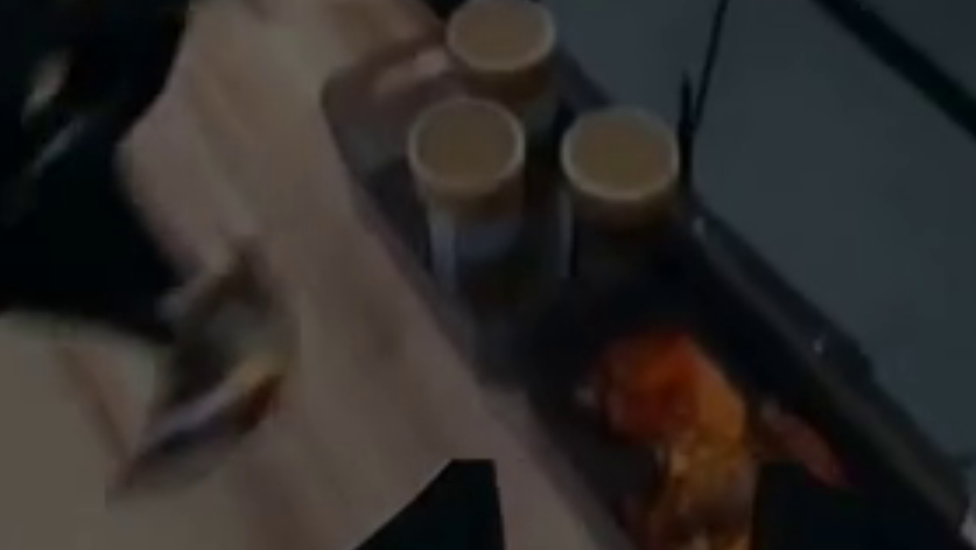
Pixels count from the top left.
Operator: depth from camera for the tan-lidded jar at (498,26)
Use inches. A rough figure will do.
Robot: The tan-lidded jar at (498,26) appears at a camera distance of 24 in.
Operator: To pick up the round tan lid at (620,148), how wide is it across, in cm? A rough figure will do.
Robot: A grasp on the round tan lid at (620,148) requires a jaw opening of about 6 cm.
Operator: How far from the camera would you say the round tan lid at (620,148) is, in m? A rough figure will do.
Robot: The round tan lid at (620,148) is at a depth of 0.57 m.
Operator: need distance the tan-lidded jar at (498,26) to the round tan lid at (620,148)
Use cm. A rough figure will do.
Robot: The tan-lidded jar at (498,26) and the round tan lid at (620,148) are 11 cm apart.
